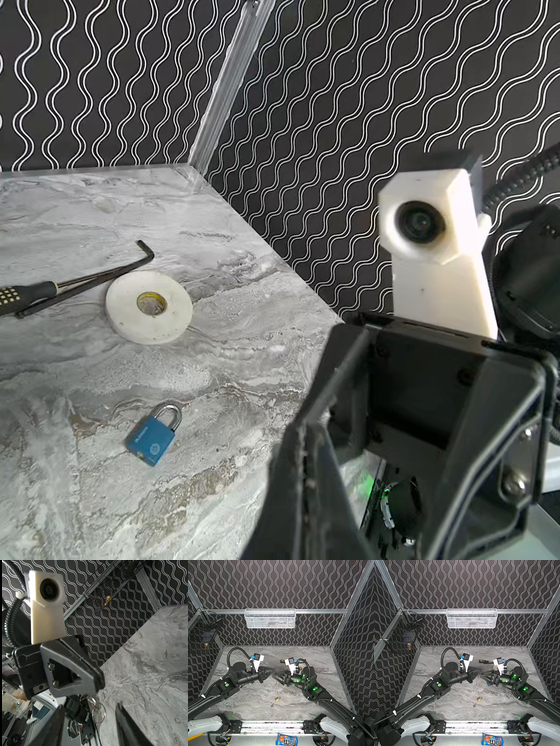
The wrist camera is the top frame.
The distance from the fingertips to the blue padlock at (153, 439) is 337 millimeters.
